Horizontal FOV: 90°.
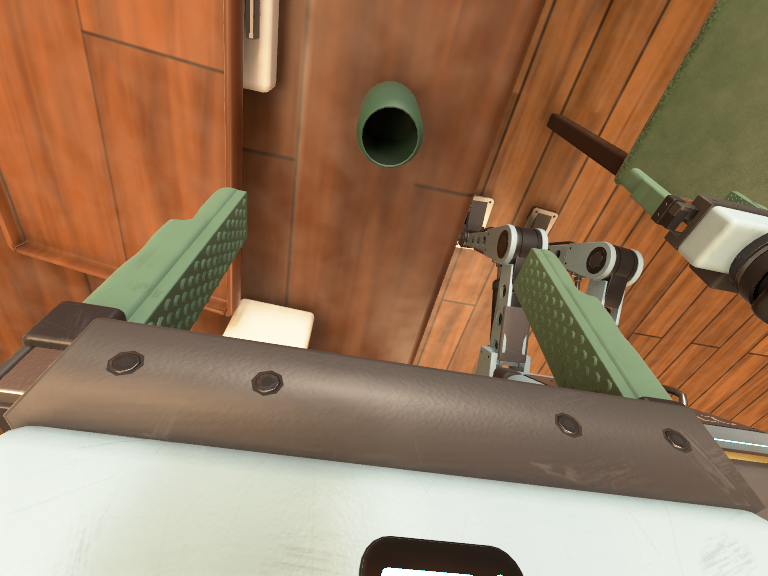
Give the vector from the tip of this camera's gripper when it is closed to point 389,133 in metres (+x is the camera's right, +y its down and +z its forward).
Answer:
(0.004, -0.152, 0.267)

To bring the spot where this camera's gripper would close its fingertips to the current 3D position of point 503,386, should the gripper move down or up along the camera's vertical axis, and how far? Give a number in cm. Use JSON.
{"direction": "down", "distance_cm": 3.6}

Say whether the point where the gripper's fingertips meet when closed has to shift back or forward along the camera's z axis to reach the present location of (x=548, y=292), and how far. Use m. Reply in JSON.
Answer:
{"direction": "back", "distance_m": 0.019}

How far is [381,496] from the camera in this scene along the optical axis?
0.157ft

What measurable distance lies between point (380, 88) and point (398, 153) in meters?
0.061

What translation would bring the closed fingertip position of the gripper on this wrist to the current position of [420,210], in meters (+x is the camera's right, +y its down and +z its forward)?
(0.043, -0.079, 0.324)

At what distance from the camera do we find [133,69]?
35.1cm

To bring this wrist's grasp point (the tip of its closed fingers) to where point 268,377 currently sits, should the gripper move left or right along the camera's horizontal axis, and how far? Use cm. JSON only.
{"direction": "left", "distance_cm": 2.1}

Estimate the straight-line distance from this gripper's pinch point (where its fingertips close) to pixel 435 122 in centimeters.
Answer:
31.4

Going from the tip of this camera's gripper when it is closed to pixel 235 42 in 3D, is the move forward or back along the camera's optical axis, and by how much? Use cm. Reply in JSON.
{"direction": "forward", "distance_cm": 16.2}

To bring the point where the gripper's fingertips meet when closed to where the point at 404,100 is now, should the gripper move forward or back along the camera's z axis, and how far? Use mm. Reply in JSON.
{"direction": "forward", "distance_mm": 169}

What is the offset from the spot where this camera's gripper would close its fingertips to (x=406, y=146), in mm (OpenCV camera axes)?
(20, -125, 234)

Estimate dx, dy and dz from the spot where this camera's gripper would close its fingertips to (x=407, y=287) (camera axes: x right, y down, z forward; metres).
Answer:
(0.031, 0.017, 0.394)

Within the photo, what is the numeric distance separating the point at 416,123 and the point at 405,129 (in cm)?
10.1

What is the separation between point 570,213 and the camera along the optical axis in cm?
129.5

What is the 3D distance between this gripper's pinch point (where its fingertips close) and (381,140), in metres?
0.307

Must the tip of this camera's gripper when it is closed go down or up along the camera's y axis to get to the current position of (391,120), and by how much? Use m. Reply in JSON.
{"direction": "up", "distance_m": 0.163}

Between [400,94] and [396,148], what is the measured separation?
0.064 meters

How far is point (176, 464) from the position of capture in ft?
0.151

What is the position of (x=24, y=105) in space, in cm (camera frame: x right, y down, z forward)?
(-36.8, -18.7, 39.0)
